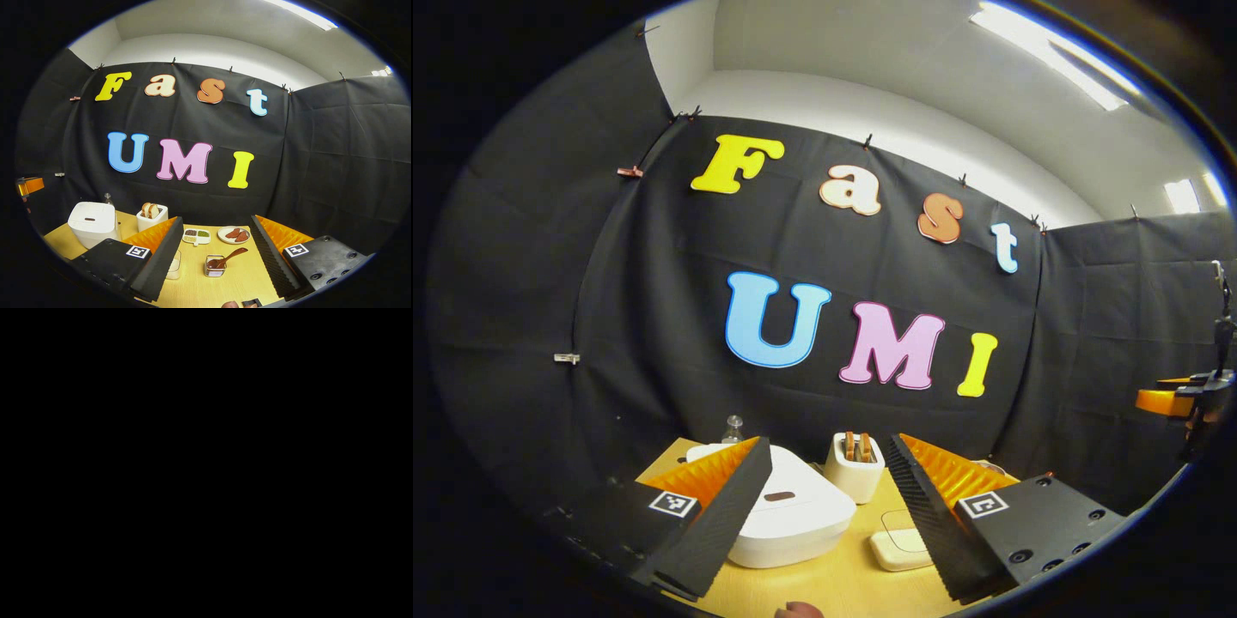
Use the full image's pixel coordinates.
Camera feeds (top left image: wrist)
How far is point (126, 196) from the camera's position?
2.919ft

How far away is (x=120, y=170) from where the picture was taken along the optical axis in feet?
2.902

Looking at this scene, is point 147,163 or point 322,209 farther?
point 147,163

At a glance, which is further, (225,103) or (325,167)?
(225,103)

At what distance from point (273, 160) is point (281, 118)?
0.460m

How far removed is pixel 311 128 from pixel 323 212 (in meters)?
0.712

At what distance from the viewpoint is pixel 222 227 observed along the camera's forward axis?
0.738 m

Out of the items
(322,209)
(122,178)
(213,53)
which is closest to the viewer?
(322,209)

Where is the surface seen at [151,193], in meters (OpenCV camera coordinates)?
(-0.402, 0.322, 0.909)

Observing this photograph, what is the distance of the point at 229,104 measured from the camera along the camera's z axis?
1.033 meters

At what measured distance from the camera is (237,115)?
3.387ft

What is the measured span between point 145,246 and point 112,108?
1.172 m

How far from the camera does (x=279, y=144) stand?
1058mm

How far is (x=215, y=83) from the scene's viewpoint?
1.020m

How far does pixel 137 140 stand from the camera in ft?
2.970

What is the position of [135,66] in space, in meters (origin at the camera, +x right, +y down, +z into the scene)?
(-0.674, -0.917, 0.889)

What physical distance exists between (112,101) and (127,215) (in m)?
1.012

